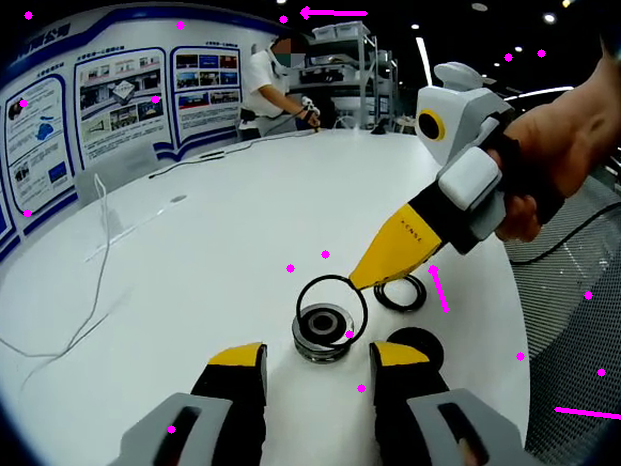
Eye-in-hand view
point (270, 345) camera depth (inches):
5.9
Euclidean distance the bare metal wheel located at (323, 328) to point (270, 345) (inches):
1.7
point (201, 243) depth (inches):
11.0
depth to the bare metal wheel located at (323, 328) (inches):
5.6
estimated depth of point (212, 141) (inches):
90.8
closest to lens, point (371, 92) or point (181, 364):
point (181, 364)
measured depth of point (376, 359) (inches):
3.4
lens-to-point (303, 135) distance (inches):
52.3
